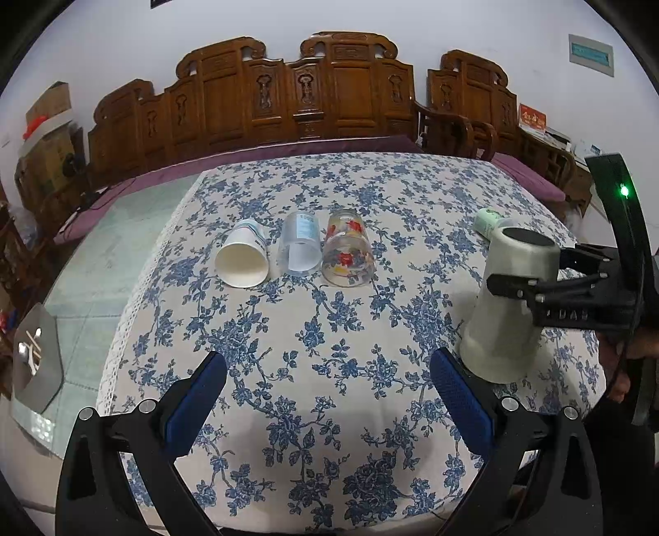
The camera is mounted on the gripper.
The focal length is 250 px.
Prompt: At which pixel can you see a mug, and how far away, in centimeters?
Response: 509,309, 17.3 centimetres

Prompt: At which pixel can you see the tabletop, and how far away, in centimeters?
Response: 330,330, 28.2 centimetres

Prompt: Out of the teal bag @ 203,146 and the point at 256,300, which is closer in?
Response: No teal bag in view, so I can't say.

